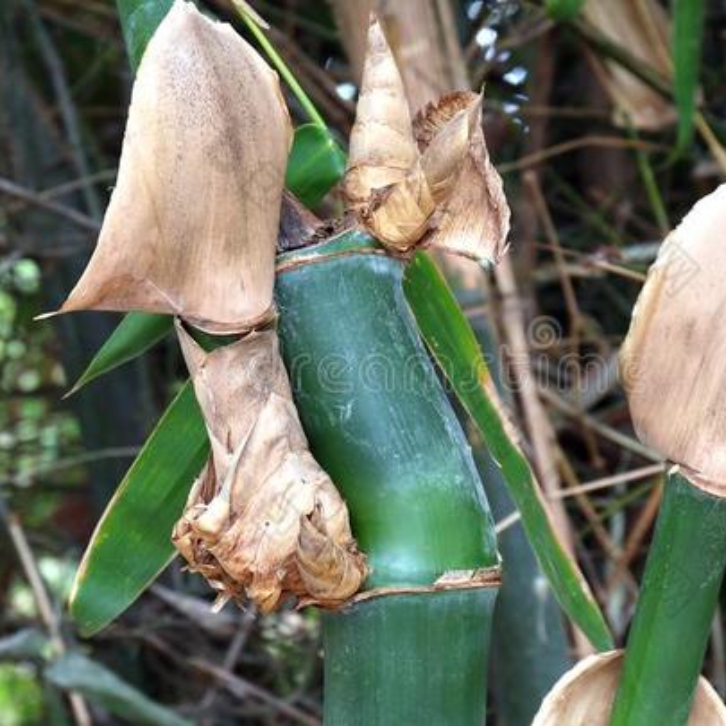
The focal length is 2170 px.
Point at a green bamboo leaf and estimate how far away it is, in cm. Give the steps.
Position in the image: (495, 436)
Opposite edges: (413, 260), (599, 648)
Apparent size = √((599 − 413)² + (648 − 260)²) = 430 px
Physical size ≈ 18.4 cm
Distance from the camera = focal length × physical size / apparent size = 2170 × 18.4 / 430 = 92.9 cm
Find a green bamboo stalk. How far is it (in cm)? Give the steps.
Position in the image: (388, 490)
Opposite edges: (341, 235), (438, 723)
Apparent size = √((438 − 341)² + (723 − 235)²) = 498 px
Physical size ≈ 18.7 cm
Distance from the camera = focal length × physical size / apparent size = 2170 × 18.7 / 498 = 81.5 cm
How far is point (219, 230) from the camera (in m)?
0.773
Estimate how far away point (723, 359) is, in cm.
75.2
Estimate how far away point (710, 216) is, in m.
0.741
